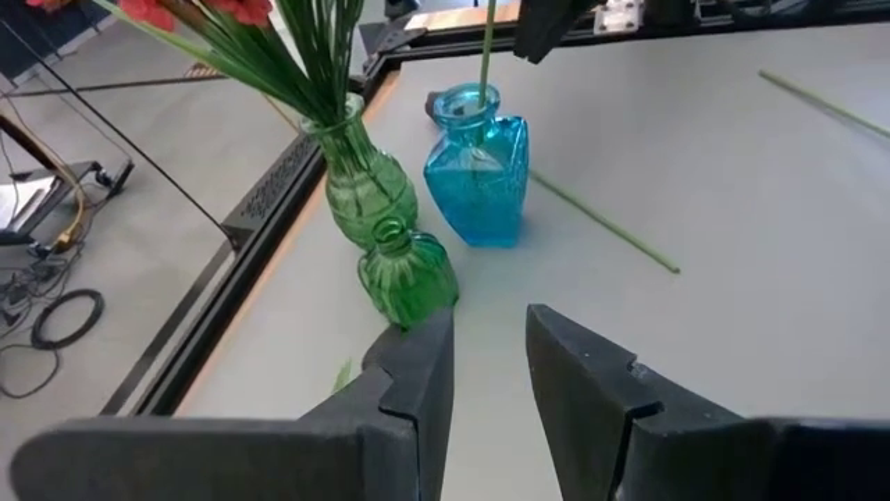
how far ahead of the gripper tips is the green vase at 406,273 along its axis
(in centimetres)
20.0 centimetres

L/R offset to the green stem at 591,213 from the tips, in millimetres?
right 111 millimetres

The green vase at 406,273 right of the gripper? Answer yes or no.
no

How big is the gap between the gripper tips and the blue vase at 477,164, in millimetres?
225 millimetres

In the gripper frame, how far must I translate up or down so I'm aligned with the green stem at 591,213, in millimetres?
down 43 millimetres

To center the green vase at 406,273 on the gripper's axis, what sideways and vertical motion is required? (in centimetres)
left 4.1 centimetres / down 6.6 centimetres

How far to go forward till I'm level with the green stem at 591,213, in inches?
11.0 inches

